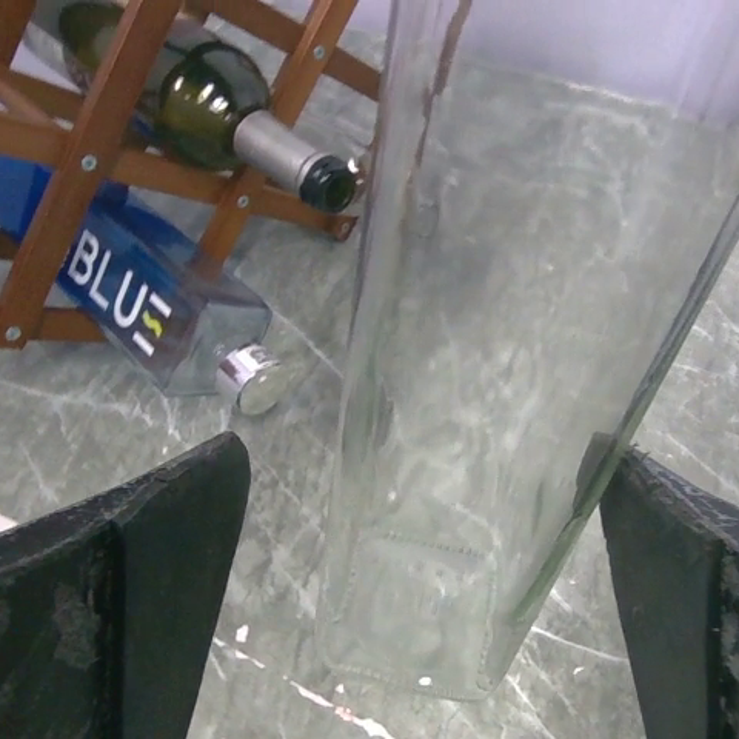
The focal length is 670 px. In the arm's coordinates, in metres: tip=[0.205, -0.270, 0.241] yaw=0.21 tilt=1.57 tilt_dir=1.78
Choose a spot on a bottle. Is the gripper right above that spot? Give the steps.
Bottle: at (202, 116)
Where the gripper would land: (435, 702)
Gap right in the image ≈ -0.130 m
Gap up in the image ≈ 0.258 m
Image right, in the arm's axes = (cos(yaw), sin(yaw)) = (cos(0.21), sin(0.21)) = (0.978, 0.208)
Image up, in the arm's axes = (-sin(yaw), cos(yaw)) = (-0.208, 0.978)
Move = gap right · image right + gap up · image up = -0.130 · (0.978, 0.208) + 0.258 · (-0.208, 0.978) = (-0.181, 0.225) m
Goal = tip + move = (0.205, -0.270) + (-0.181, 0.225) = (0.024, -0.045) m
Length of the move = √((-0.181)² + 0.225²) = 0.289 m
Lined up (within 0.02 m)? 0.289 ≥ 0.02, so no
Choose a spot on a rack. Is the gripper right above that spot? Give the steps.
Rack: at (88, 153)
Where the gripper would land: (435, 702)
Gap right in the image ≈ -0.178 m
Gap up in the image ≈ 0.218 m
Image right, in the arm's axes = (cos(yaw), sin(yaw)) = (cos(0.21), sin(0.21)) = (0.978, 0.208)
Image up, in the arm's axes = (-sin(yaw), cos(yaw)) = (-0.208, 0.978)
Move = gap right · image right + gap up · image up = -0.178 · (0.978, 0.208) + 0.218 · (-0.208, 0.978) = (-0.219, 0.176) m
Goal = tip + move = (0.205, -0.270) + (-0.219, 0.176) = (-0.014, -0.094) m
Length of the move = √((-0.219)² + 0.176²) = 0.281 m
Lined up (within 0.02 m)? 0.281 ≥ 0.02, so no
